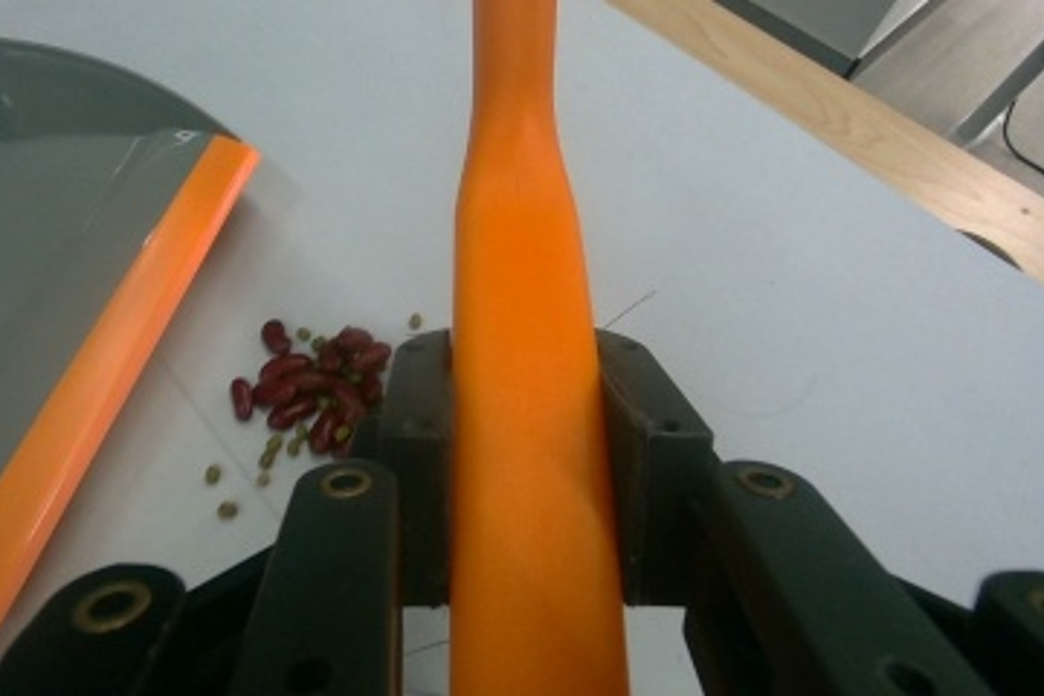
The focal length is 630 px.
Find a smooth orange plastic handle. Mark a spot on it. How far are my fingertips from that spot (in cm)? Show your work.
Where the fingertips would meet: pixel (509, 384), depth ≈ 11.2 cm
Smooth orange plastic handle: pixel (535, 601), depth ≈ 7.5 cm
Forward = object depth - fingertip depth = 7.5 - 11.2 = -3.7 cm
Right of the fingertips ≈ 0.0 cm
Down from the fingertips ≈ 2.4 cm
Total distance = sqrt(forward^2 + right^2 + down^2) = sqrt((-3.7)^2 + 0.0^2 + 2.4^2) = 4.4 cm
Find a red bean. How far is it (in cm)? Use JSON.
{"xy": [242, 390], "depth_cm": 19.9}
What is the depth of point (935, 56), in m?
1.574
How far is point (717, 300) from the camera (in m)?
0.244
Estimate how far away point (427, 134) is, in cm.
27.4
